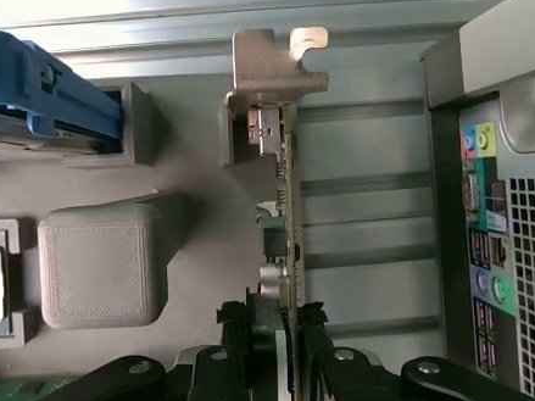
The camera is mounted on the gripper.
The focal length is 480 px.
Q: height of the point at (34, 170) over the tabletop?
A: 0.0 cm
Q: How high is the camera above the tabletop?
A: 25.7 cm
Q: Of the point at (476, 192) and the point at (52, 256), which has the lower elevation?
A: the point at (476, 192)
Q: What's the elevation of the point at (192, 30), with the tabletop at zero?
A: 0.0 cm
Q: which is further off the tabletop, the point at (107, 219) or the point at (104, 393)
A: the point at (104, 393)
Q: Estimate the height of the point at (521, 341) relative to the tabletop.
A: 5.3 cm
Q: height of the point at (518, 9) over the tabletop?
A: 9.7 cm
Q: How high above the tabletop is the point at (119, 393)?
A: 16.3 cm
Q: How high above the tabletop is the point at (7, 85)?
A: 15.3 cm
